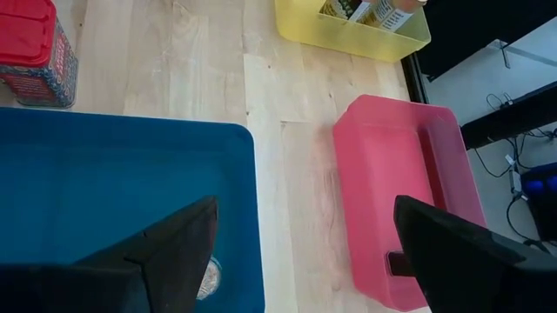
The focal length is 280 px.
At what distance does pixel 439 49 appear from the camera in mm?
1640

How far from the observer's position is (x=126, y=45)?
332 millimetres

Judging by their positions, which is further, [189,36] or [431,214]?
[189,36]

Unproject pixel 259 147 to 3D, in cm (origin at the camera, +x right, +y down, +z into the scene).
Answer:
(-2.6, -1.3, 36.0)

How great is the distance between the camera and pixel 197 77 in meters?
0.35

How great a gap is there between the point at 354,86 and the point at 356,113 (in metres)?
0.11

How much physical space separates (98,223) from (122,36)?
21.7 centimetres

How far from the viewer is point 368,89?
465 millimetres

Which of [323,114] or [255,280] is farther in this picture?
[323,114]

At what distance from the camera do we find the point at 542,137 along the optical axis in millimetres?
2264

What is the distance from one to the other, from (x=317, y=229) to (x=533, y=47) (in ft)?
11.54

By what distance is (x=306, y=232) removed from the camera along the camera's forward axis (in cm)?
34.9

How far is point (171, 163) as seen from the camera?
31.2cm

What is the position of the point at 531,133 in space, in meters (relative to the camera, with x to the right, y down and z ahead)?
(1.986, -0.192, 2.220)

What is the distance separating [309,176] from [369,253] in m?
0.12

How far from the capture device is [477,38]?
1548 millimetres
